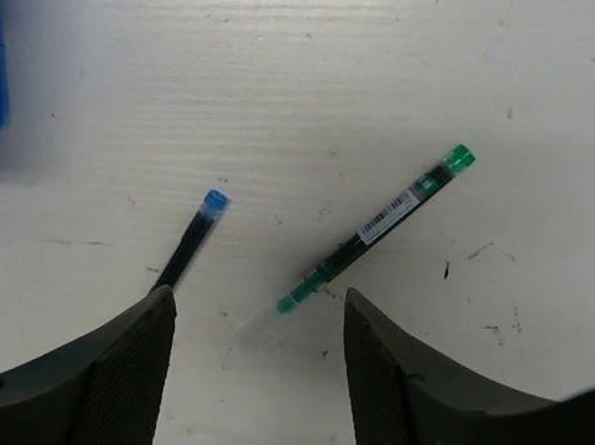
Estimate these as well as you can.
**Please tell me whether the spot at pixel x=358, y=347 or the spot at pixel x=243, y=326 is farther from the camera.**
The spot at pixel x=243, y=326.

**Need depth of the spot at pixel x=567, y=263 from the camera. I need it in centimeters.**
~23.1 cm.

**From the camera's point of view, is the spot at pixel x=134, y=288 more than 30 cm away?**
No.

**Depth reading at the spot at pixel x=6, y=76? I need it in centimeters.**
~21.9 cm.

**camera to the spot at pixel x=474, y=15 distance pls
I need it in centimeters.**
~20.0 cm.

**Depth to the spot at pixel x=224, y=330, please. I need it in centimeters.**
~25.3 cm.

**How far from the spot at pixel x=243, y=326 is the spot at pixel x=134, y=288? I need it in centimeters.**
~5.9 cm.

